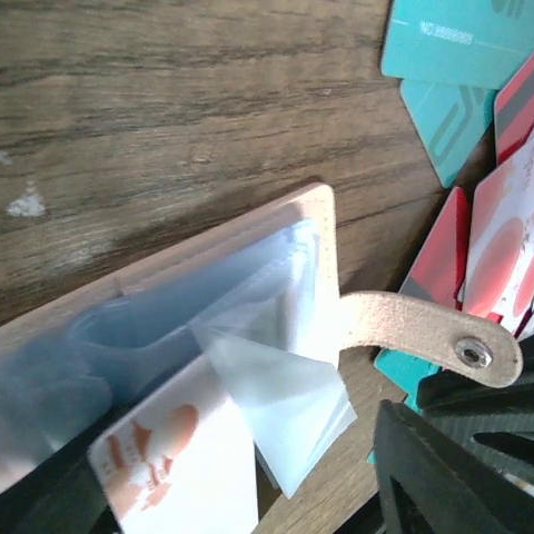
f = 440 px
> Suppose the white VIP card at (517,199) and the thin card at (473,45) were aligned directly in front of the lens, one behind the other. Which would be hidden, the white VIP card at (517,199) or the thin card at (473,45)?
the white VIP card
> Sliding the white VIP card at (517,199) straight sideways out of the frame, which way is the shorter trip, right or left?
right
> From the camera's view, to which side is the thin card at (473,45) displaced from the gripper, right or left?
right
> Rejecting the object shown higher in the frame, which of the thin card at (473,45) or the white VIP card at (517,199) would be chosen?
the white VIP card
